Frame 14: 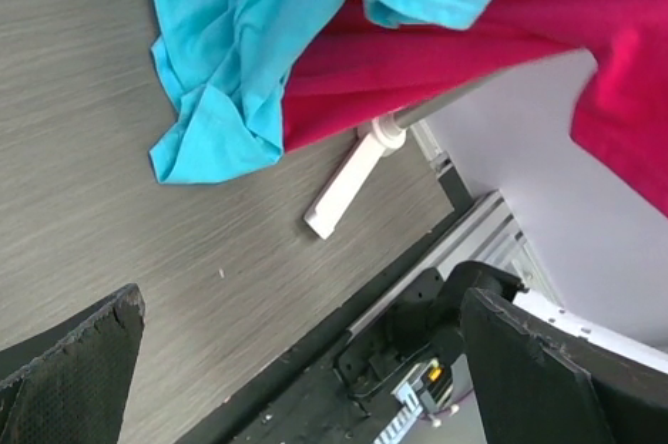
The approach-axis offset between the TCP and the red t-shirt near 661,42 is 0.22 meters.
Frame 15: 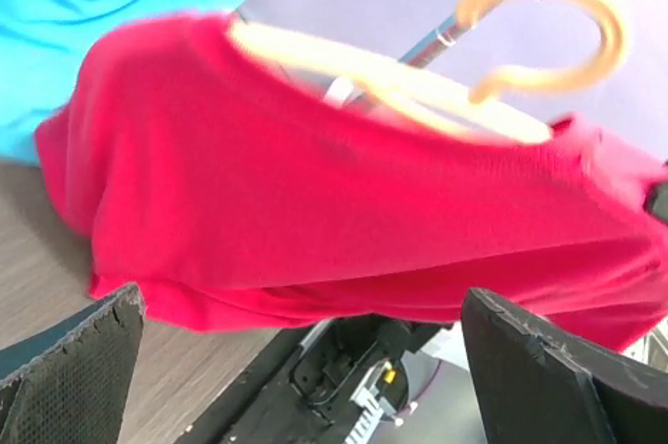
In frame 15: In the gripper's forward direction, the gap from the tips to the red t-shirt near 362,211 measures 0.13 meters.
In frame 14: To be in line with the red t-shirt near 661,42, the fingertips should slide 0.21 meters to the right.
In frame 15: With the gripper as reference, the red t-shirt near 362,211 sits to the right.
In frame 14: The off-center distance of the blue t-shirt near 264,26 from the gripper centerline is 0.04 meters to the left.
